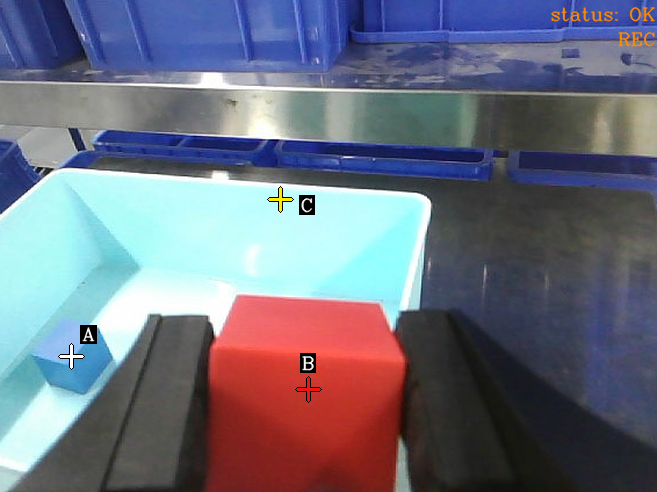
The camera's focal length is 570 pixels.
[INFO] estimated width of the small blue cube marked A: 0.051 m
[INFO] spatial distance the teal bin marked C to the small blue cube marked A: 0.183 m
